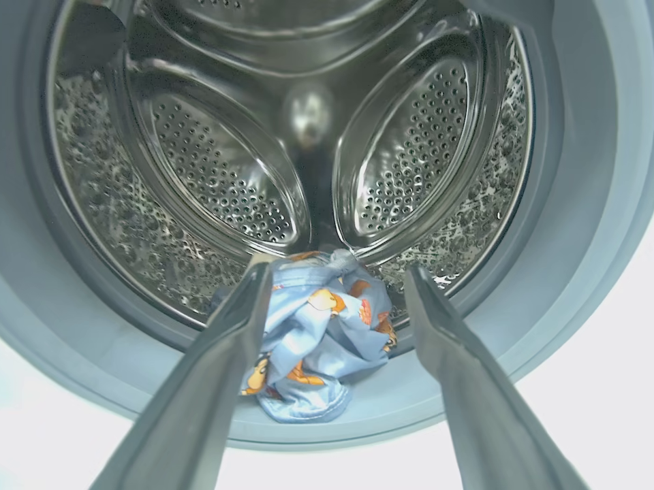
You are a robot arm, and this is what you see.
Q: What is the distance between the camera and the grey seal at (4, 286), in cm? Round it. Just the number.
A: 17
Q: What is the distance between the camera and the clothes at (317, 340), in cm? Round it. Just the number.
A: 21
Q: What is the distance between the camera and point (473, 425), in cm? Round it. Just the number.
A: 6
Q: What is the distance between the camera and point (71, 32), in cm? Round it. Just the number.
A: 19
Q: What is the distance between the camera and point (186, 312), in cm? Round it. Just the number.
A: 29
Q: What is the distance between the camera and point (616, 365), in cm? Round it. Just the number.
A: 19
